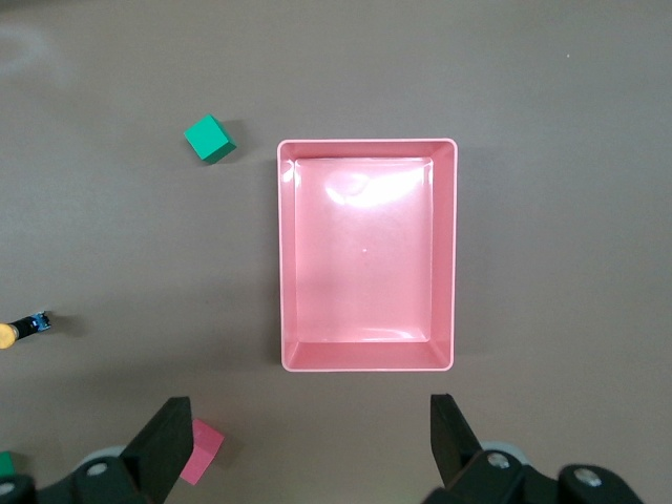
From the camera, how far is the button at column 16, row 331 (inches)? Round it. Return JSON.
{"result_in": 23}

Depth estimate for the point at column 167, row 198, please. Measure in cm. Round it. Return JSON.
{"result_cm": 65}

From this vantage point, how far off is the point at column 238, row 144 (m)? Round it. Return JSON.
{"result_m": 0.64}

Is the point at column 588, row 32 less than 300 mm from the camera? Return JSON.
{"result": false}

